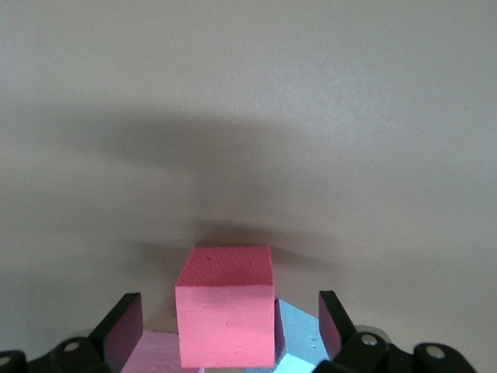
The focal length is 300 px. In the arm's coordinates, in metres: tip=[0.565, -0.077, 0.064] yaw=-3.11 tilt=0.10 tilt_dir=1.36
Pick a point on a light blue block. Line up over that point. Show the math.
Light blue block: pixel (300, 350)
Spot straight below the gripper: (234, 270)
Offset right in the picture ≈ 0.044 m
Offset up in the picture ≈ -0.057 m
Picture right, in the arm's axes = (cos(yaw), sin(yaw)) = (cos(-3.11), sin(-3.11)) = (-1.000, -0.032)
Picture up, in the arm's axes = (-sin(yaw), cos(yaw)) = (0.032, -1.000)
Move = offset right × picture right + offset up × picture up = 0.044 × (-1.000, -0.032) + (-0.057) × (0.032, -1.000) = (-0.046, 0.056) m
Target = tip + move = (0.565, -0.077) + (-0.046, 0.056) = (0.519, -0.021) m
Distance to move = √((-0.046)² + 0.056²) = 0.072 m
Lined up to begin with (within 0.02 m)? 0.072 ≥ 0.02, so no
